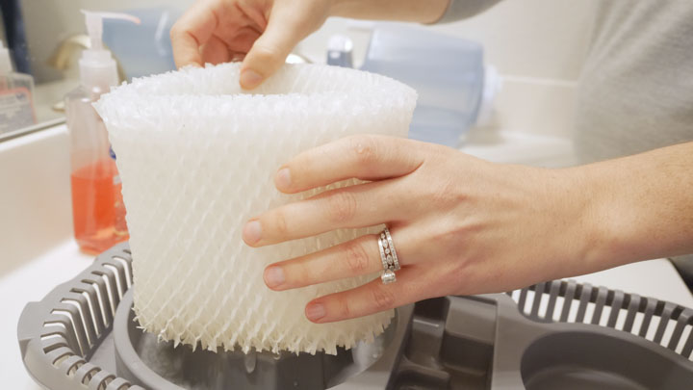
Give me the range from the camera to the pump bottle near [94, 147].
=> Maybe 48.7 cm.
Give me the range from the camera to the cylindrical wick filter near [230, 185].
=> Maybe 26.9 cm.
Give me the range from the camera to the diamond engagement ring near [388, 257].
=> Maybe 28.7 cm.
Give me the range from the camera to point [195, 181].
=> Maybe 27.0 cm.
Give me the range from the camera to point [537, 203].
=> Maybe 30.8 cm.
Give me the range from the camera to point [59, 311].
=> Maybe 32.2 cm.
